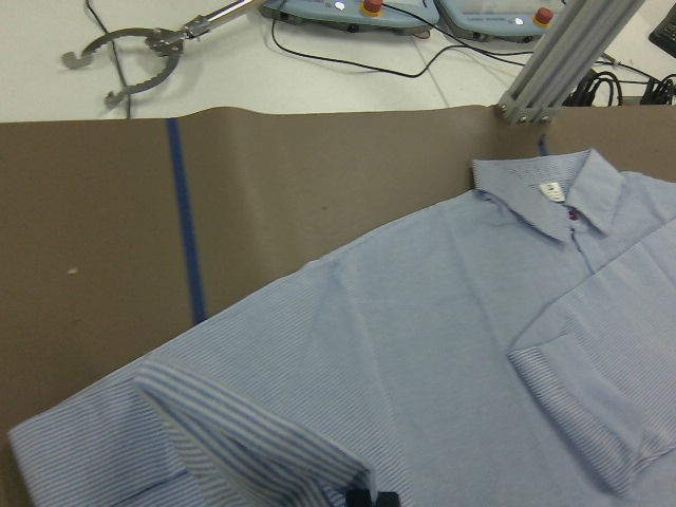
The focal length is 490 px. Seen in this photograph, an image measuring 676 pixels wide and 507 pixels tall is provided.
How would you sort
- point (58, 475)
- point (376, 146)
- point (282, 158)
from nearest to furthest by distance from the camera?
point (58, 475) < point (282, 158) < point (376, 146)

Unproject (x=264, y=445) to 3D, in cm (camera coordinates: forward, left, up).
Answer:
(16.8, 2.5, -6.4)

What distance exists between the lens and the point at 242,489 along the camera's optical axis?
17.3 cm

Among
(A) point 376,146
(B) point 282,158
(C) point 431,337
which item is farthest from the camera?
(A) point 376,146

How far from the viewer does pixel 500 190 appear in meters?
0.49

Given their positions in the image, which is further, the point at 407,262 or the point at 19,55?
the point at 19,55

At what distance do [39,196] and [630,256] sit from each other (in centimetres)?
54.3

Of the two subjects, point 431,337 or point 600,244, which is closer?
point 431,337

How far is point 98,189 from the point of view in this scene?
0.39m

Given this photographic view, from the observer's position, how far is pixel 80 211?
1.246ft

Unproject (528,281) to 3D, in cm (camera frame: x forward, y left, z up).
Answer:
(45.1, -17.4, -2.3)

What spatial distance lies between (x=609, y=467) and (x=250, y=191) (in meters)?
0.36

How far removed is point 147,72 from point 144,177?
0.27 m

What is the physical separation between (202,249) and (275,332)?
8.9 centimetres

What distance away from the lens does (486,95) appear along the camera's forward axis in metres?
0.77

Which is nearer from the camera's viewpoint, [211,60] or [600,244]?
[600,244]

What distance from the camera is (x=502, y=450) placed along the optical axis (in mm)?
361

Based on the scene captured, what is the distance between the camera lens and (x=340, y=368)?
364mm

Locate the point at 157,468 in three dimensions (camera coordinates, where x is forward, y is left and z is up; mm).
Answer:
(302, 111, -131)

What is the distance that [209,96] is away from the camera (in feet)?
2.03

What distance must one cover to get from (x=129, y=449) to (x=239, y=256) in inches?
6.23

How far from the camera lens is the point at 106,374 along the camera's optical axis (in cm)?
32.4

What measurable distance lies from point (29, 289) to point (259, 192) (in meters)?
0.19
